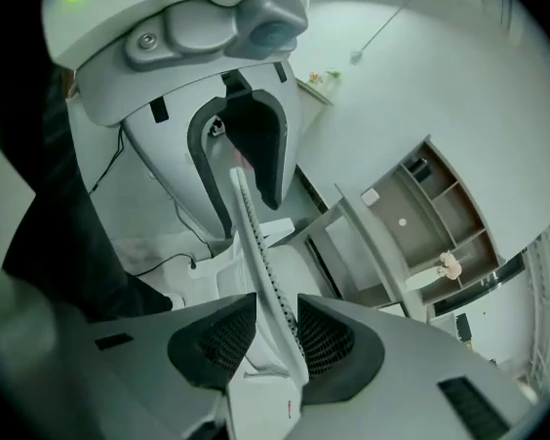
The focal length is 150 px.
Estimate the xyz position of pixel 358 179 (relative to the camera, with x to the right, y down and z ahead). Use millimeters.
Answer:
(664, -332, 1062)

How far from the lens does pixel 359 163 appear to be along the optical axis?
1.04 metres

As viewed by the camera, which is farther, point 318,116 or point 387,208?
point 318,116

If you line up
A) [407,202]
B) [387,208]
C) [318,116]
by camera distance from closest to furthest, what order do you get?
[407,202], [387,208], [318,116]

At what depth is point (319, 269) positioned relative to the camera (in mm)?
1244

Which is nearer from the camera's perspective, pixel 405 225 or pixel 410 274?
pixel 410 274

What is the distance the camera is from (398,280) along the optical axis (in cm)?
55.9

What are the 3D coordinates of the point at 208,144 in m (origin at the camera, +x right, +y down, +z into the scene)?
(-0.584, -0.658, 1.154)

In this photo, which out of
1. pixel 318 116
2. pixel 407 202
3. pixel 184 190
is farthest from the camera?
pixel 318 116

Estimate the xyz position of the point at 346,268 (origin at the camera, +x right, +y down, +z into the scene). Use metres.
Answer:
(0.561, 0.381, 1.047)

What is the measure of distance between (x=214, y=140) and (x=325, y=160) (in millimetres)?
1031

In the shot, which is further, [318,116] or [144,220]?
[318,116]

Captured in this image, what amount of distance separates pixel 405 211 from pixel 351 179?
0.48 meters

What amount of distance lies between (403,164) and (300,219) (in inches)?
33.99

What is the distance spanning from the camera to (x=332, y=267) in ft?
3.39

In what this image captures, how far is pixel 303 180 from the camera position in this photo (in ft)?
4.87

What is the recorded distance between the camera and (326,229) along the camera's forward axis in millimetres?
1233

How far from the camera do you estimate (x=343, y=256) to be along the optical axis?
3.696ft

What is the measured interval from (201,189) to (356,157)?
1.29m

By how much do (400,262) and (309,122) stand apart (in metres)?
1.25

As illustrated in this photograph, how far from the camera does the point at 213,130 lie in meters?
1.16

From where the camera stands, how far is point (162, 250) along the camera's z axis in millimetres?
737

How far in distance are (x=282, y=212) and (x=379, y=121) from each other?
1.06 metres
